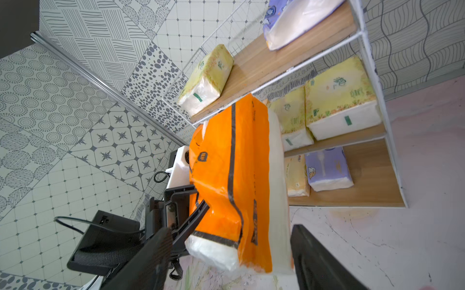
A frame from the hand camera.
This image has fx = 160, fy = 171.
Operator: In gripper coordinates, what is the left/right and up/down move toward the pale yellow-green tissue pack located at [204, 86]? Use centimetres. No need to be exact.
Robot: 5 cm to the left / 4 cm up
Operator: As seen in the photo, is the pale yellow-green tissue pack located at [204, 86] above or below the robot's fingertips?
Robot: above
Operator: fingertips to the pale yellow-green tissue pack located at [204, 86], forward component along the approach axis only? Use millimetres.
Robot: 224 mm
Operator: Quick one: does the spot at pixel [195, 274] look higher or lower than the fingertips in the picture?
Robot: lower
